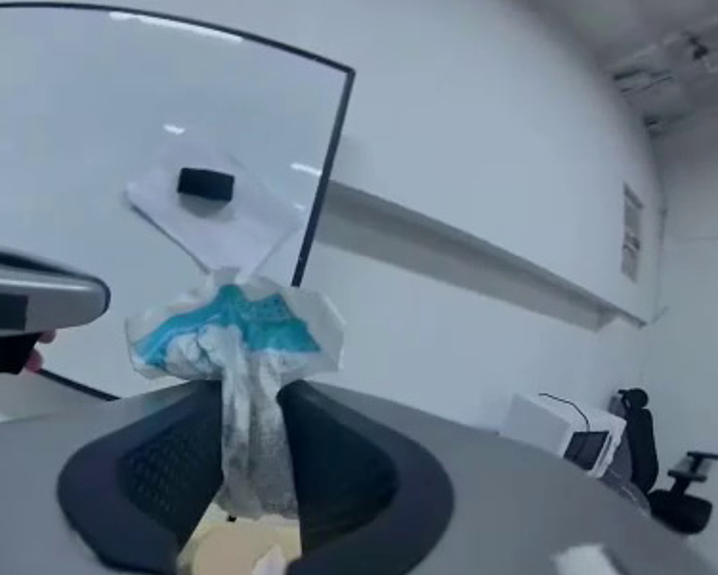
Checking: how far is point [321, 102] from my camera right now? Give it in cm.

Looks like 59.0cm.

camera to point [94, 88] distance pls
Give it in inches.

About 14.1in.

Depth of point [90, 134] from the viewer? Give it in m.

Roughly 0.375m from the viewpoint.

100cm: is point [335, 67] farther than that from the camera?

no

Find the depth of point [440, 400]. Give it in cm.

Around 127.3cm.

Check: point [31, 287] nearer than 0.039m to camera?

no

